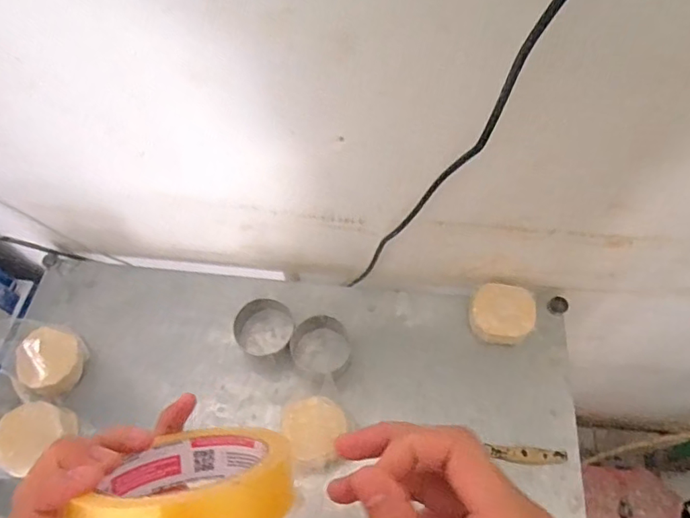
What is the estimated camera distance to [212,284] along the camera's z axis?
0.763m

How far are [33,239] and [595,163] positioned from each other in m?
0.775

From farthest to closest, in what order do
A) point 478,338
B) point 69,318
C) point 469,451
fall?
point 69,318, point 478,338, point 469,451

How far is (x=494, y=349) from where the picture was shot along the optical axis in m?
0.703

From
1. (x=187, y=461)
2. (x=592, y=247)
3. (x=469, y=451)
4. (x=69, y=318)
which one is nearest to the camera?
(x=469, y=451)

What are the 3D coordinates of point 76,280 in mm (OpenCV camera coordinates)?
(-417, 34, 786)

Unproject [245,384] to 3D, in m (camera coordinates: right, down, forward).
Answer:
(-0.138, 0.174, 0.701)

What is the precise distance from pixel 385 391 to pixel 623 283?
0.358 m

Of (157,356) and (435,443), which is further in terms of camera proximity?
(157,356)

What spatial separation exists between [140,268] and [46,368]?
0.195 m

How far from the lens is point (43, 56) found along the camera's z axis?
479 millimetres

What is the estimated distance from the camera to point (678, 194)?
530 mm

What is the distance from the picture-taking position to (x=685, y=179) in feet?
1.666

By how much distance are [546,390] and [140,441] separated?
1.840 ft

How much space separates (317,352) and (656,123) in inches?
19.42

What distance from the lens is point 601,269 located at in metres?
0.658

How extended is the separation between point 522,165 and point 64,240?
68.2 centimetres

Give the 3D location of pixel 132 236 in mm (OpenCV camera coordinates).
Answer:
(-319, -34, 760)

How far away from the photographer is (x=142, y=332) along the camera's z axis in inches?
29.81

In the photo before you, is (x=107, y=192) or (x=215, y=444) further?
(x=107, y=192)

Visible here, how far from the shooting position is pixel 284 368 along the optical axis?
0.717 meters

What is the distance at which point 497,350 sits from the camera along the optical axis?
70.1cm
